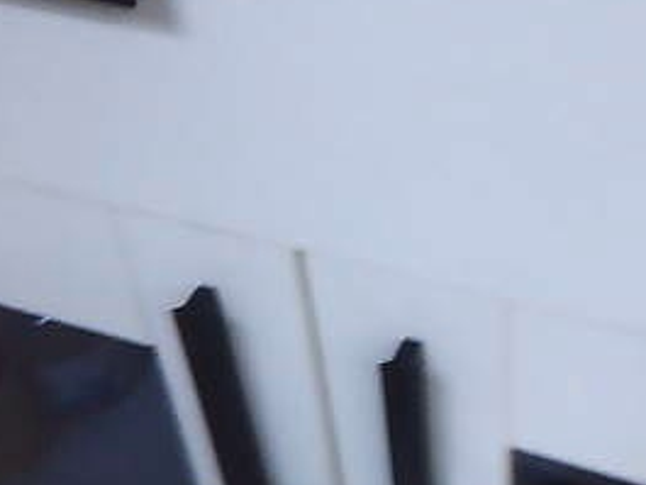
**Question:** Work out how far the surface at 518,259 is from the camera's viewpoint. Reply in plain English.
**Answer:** From the viewpoint of this photo, the surface at 518,259 is 31.4 cm away.

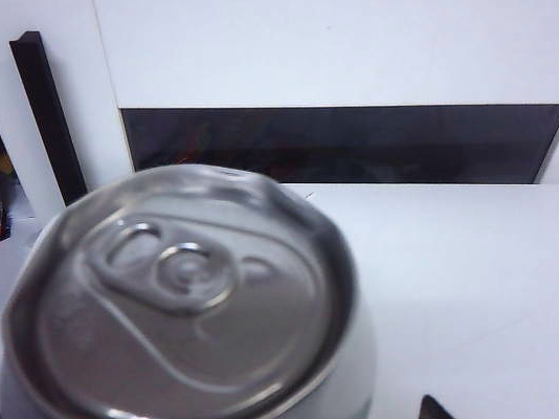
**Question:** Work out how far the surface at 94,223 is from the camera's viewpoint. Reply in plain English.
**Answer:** From the viewpoint of this photo, the surface at 94,223 is 25.5 cm away.

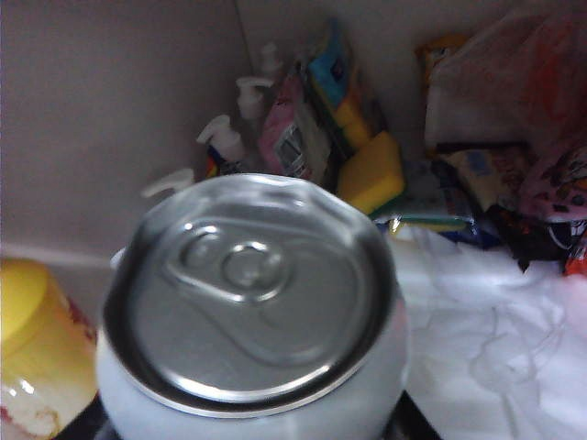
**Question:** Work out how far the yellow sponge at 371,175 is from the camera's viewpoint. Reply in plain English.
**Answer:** From the viewpoint of this photo, the yellow sponge at 371,175 is 44.6 cm away.

